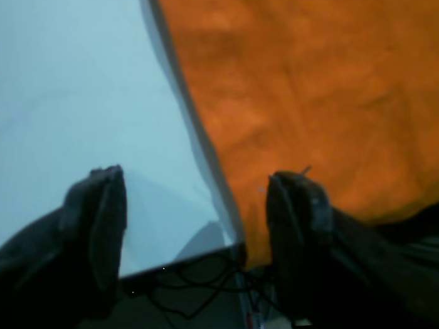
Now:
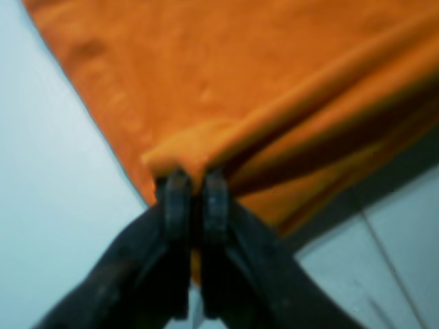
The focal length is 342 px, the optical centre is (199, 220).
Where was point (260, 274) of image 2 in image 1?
on the gripper
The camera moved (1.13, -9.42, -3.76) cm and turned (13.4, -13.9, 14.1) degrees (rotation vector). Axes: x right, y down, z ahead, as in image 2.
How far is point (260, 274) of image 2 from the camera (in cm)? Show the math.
Match in image 1: it moves with the camera, so can't triangulate
Depth by eye ≈ 7.5 cm
